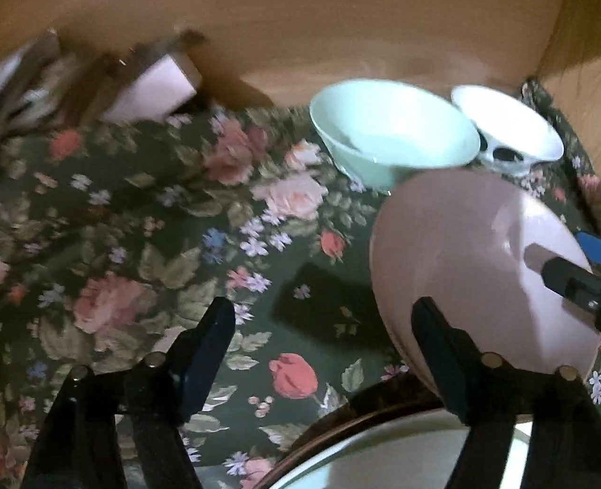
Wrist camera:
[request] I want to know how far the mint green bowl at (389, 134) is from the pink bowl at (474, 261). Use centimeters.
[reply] Just about 15.8 cm.
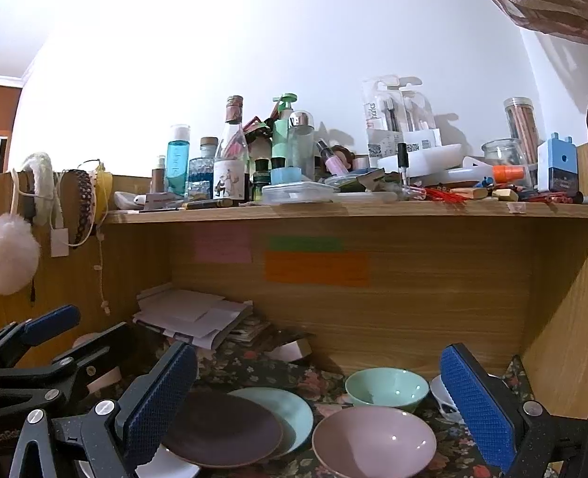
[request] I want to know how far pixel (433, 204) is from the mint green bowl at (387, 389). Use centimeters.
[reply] Just about 37.8 cm.
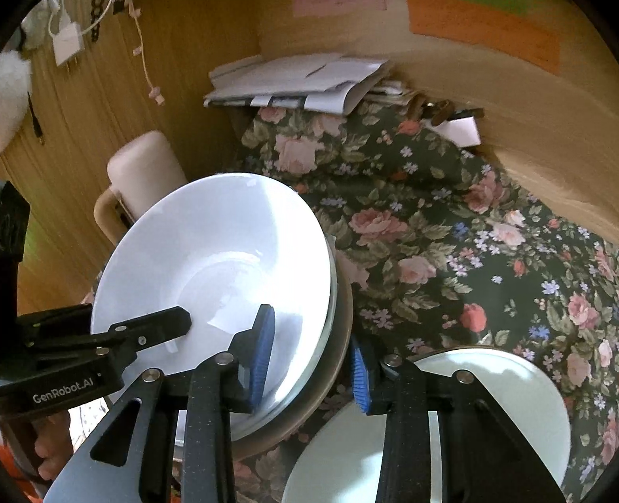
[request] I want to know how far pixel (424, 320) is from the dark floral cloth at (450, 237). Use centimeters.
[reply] Just about 9.9 cm.
